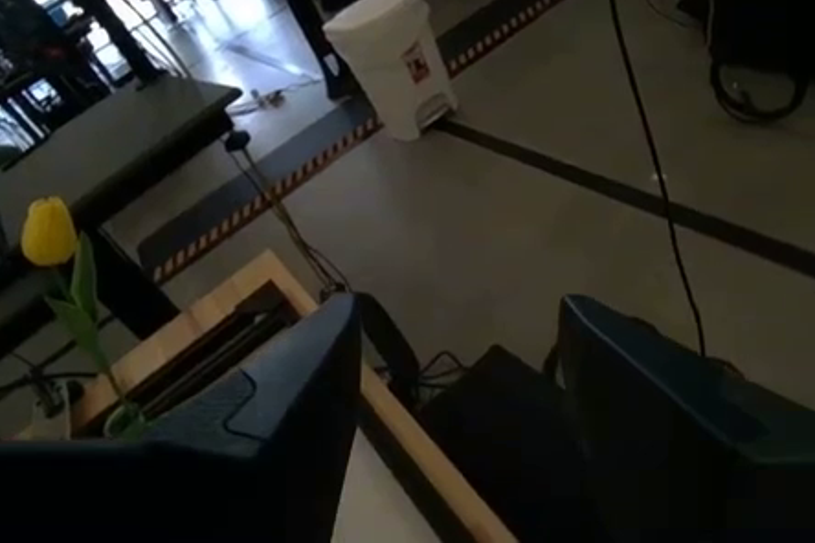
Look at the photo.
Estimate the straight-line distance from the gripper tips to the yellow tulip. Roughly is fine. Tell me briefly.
approx 15 in
